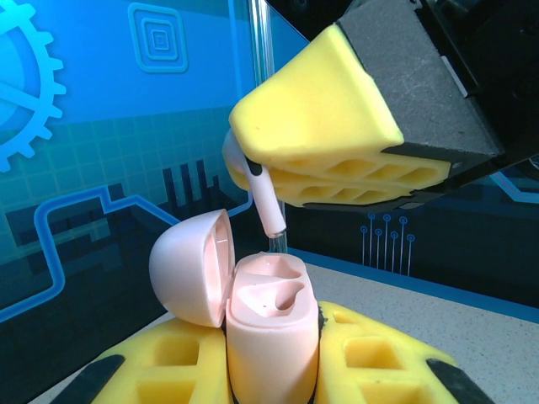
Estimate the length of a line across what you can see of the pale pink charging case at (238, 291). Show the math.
Actual size ≈ 4.5 cm
Edges: (184, 221), (313, 387)
Apparent size = √((313 − 184)² + (387 − 221)²) = 210 px
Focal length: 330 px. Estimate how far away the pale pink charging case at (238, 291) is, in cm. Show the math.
Depth = focal length × actual size / apparent size = 330 × 4.5 / 210 = 7.1 cm
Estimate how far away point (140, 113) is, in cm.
59.8
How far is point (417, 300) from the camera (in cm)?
65.6
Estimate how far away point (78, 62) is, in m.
0.508
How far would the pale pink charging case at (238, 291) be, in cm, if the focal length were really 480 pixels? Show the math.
Depth = focal length × actual size / apparent size = 480 × 4.5 / 210 = 10.3 cm
